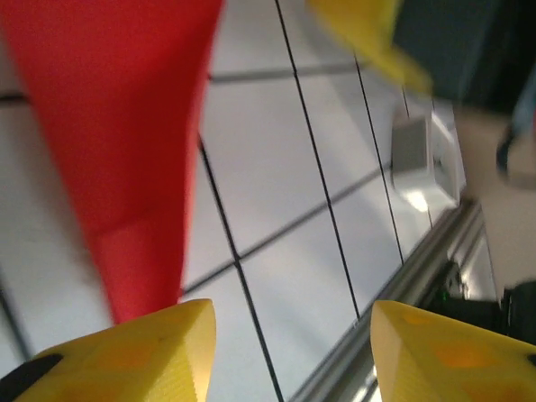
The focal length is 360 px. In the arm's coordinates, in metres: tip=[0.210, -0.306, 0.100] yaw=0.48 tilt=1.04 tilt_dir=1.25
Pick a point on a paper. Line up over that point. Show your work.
Paper: at (117, 123)
Where the gripper would land: (126, 293)
Error right in the image ≈ -0.010 m
Error up in the image ≈ 0.073 m
Image right, in the arm's axes = (cos(yaw), sin(yaw)) = (cos(0.48), sin(0.48)) = (0.887, 0.462)
Image up, in the arm's axes = (-sin(yaw), cos(yaw)) = (-0.462, 0.887)
Move = error right × image right + error up × image up = -0.010 × (0.887, 0.462) + 0.073 × (-0.462, 0.887) = (-0.043, 0.060) m
Target = tip + move = (0.210, -0.306) + (-0.043, 0.060) = (0.167, -0.246) m
Distance to move = √((-0.043)² + 0.060²) = 0.074 m
Already lined up (within 0.02 m)? 0.074 ≥ 0.02, so no
